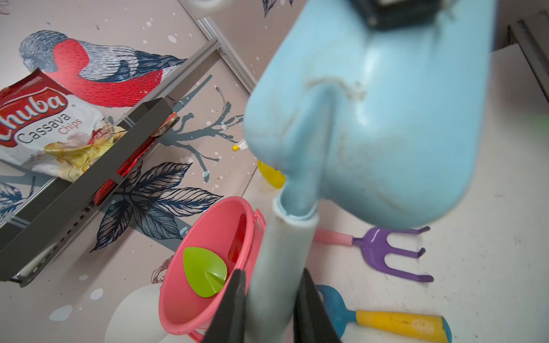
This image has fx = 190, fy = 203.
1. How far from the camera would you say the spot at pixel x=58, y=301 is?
Approximately 17.1 inches.
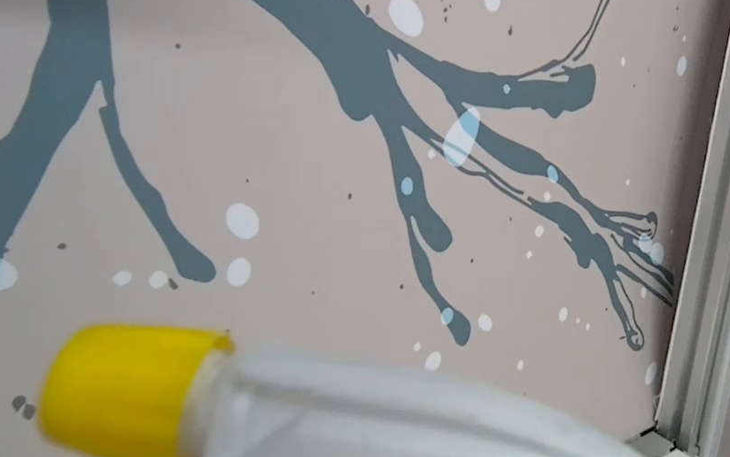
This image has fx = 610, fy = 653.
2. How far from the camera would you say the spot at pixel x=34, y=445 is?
Approximately 10.5 inches.
